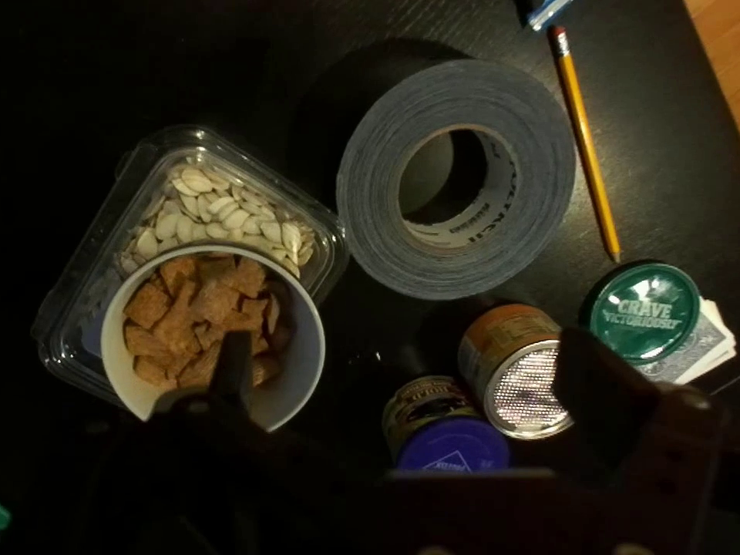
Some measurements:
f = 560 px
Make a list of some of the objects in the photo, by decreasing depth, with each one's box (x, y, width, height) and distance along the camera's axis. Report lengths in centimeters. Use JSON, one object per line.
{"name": "green round lid", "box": [589, 263, 111, 100], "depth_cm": 45.3}
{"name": "can with purple lid", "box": [382, 375, 127, 98], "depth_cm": 41.9}
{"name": "yellow pencil", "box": [551, 27, 70, 236], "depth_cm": 38.0}
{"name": "gray duct tape roll", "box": [336, 60, 239, 240], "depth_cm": 34.9}
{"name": "clear plastic container", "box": [32, 126, 316, 279], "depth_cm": 34.4}
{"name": "brown cereal piece", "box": [268, 324, 24, 28], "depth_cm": 32.1}
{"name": "white cup", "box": [101, 244, 224, 187], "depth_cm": 31.7}
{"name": "brown cereal piece", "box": [134, 356, 43, 35], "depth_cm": 31.1}
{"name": "brown cereal piece", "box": [226, 257, 40, 41], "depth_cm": 30.1}
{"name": "brown cereal piece", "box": [194, 323, 32, 27], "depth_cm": 30.0}
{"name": "brown cereal piece", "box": [124, 325, 47, 36], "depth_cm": 29.9}
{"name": "brown cereal piece", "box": [153, 281, 47, 76], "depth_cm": 29.7}
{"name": "brown cereal piece", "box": [159, 256, 39, 41], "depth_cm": 29.3}
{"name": "brown cereal piece", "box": [124, 282, 47, 46], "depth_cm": 29.0}
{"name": "brown cereal piece", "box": [191, 281, 48, 45], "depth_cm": 28.9}

